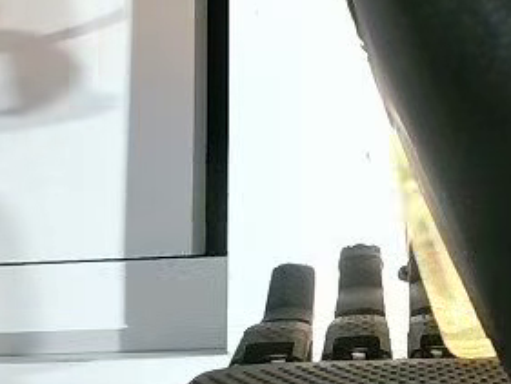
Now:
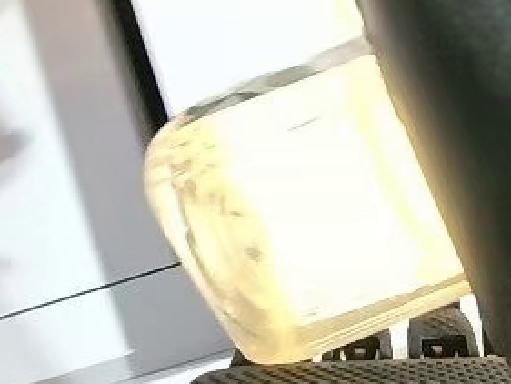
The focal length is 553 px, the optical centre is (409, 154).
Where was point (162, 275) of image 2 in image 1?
[177, 262]
